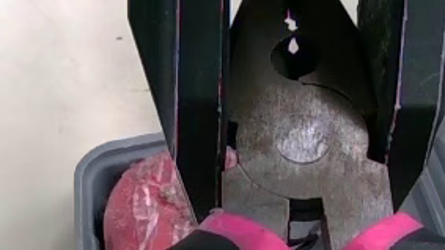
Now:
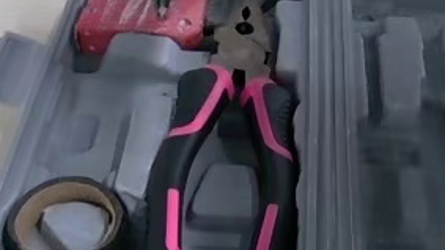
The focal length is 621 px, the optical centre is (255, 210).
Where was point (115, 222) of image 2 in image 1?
out of view
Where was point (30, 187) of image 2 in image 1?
out of view
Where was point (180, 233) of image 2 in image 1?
out of view
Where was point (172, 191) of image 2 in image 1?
out of view
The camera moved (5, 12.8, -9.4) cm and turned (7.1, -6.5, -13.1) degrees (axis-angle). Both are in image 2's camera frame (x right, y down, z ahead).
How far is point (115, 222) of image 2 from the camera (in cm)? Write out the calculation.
Match in image 1: out of view, so can't triangulate
Depth by eye: about 21.6 cm
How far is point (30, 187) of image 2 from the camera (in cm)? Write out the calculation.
Match in image 1: out of view, so can't triangulate
Depth by eye: about 22.6 cm
